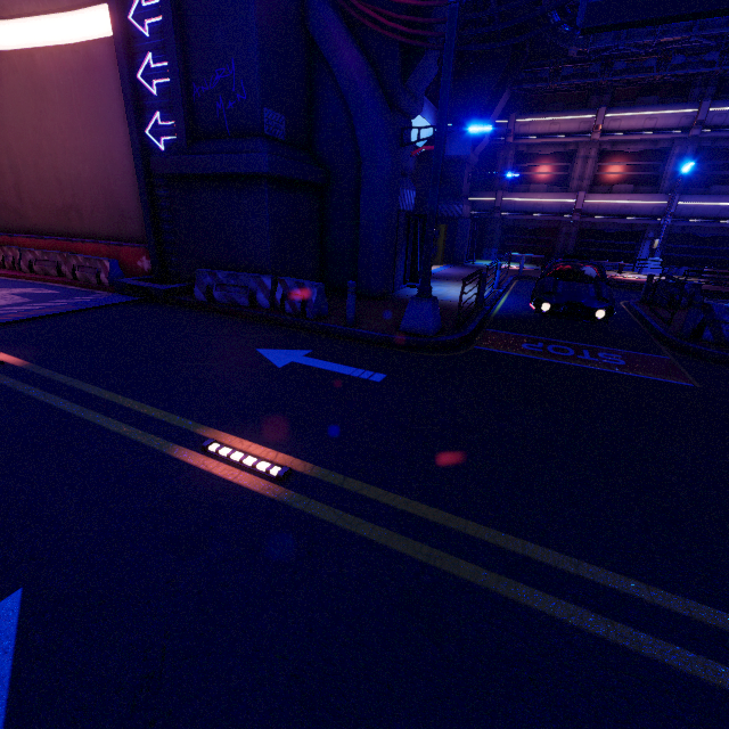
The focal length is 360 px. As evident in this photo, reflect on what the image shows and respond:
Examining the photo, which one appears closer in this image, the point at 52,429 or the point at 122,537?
the point at 122,537

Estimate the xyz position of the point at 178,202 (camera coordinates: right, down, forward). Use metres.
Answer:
(-5.86, -5.11, 11.48)

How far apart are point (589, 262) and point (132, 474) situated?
1325cm

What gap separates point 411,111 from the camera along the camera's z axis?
13656 millimetres

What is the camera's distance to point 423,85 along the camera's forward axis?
13.2 meters

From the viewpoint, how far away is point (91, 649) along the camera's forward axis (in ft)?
7.79

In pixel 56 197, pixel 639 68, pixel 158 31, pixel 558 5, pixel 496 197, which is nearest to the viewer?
pixel 558 5

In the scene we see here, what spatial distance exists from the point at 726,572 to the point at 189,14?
15186 mm

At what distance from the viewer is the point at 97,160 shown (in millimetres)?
13555

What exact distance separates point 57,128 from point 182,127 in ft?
23.1

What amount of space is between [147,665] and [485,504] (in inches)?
120

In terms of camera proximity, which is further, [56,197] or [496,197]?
[496,197]

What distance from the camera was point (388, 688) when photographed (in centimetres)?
225

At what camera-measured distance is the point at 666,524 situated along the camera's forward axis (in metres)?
3.62

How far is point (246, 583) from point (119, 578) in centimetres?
99

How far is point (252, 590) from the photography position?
2.79 metres

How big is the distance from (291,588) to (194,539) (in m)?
1.02

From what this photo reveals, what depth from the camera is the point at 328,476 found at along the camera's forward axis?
4.06 meters

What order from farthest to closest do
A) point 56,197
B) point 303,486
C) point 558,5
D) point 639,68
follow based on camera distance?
point 639,68 > point 56,197 > point 558,5 > point 303,486

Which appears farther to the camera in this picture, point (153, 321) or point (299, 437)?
point (153, 321)

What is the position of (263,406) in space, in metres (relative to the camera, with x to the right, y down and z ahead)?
(-1.52, 0.63, 5.49)

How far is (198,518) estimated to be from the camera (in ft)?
11.2

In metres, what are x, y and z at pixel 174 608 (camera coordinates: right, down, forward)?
(-1.37, 1.77, 2.64)
